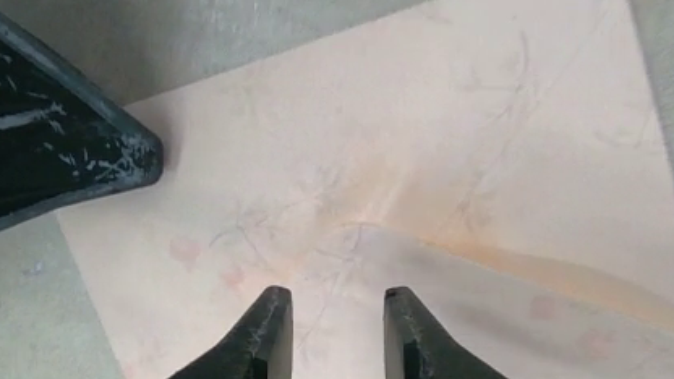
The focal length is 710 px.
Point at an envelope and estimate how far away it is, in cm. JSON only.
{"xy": [430, 156], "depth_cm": 18.0}
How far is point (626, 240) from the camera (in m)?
0.18
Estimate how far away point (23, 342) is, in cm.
21.3
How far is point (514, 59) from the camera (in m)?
0.17
